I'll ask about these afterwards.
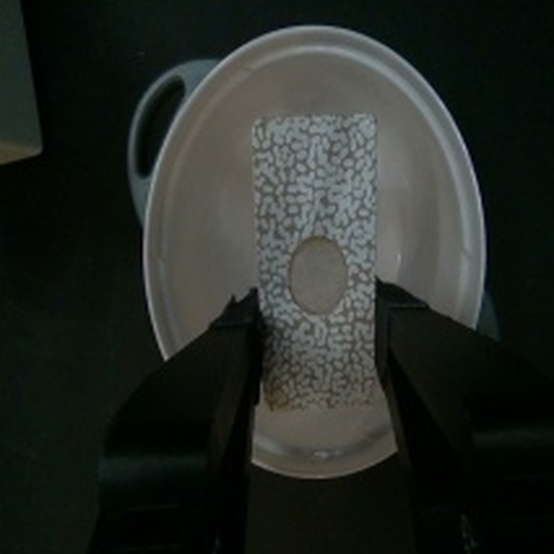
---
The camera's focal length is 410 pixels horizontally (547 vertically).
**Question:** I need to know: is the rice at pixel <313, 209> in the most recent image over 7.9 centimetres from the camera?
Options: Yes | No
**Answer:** Yes

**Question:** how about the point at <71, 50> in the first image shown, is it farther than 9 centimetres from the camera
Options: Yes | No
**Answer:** Yes

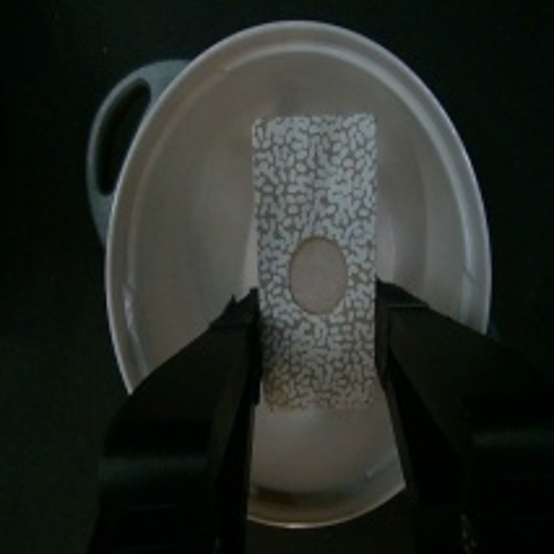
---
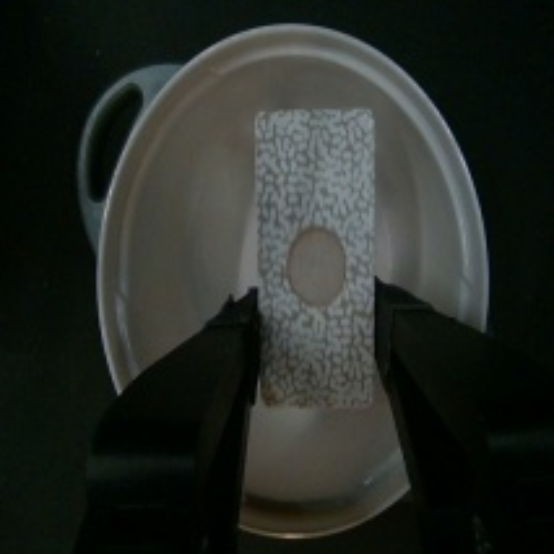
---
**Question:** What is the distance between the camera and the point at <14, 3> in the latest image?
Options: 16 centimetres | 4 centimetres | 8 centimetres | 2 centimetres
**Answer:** 16 centimetres

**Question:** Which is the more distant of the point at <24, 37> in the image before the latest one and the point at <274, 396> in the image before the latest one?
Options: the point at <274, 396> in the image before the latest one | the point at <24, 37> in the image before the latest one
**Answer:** the point at <24, 37> in the image before the latest one

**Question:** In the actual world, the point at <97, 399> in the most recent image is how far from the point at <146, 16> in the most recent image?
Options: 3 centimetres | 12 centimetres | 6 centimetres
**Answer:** 12 centimetres

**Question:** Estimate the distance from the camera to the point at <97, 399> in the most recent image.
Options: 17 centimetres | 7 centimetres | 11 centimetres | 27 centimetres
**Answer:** 17 centimetres

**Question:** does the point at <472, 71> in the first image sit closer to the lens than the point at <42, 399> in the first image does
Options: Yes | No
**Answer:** Yes

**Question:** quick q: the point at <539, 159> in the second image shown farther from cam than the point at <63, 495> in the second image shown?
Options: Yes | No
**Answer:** No

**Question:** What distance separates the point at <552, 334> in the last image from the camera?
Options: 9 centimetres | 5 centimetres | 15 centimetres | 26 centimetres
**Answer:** 15 centimetres

